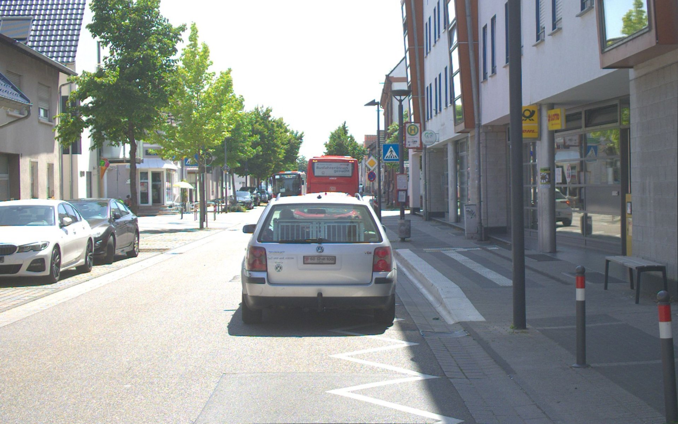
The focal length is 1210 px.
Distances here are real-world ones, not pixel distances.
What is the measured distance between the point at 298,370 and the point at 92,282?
38.2 ft

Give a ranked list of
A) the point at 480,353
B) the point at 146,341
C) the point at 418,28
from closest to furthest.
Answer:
the point at 480,353
the point at 146,341
the point at 418,28

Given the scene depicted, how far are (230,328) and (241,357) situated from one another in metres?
2.29

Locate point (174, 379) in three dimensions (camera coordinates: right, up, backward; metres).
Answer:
(-1.31, -1.38, -9.82)

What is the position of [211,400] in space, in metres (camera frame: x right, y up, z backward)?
(-0.92, -1.40, -8.88)

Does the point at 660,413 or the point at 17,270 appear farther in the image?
the point at 17,270

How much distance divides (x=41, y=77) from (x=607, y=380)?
108 ft

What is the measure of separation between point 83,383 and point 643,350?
5.06 m

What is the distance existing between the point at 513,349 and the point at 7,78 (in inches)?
996

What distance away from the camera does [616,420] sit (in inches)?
318

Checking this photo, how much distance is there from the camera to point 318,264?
499 inches

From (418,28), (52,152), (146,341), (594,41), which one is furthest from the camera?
(418,28)

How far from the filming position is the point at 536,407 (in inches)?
340

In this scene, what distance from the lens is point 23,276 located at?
2025 cm

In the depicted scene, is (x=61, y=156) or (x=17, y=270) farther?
(x=61, y=156)

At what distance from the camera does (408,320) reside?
47.0ft

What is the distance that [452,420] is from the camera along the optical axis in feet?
26.9

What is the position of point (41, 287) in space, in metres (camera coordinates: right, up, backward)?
(-4.92, -1.31, -20.14)

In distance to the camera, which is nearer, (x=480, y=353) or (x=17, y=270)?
(x=480, y=353)

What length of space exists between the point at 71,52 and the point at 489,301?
35.1m

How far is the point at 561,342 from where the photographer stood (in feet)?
39.2

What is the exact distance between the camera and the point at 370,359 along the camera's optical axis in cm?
1105

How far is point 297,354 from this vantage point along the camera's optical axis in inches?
451
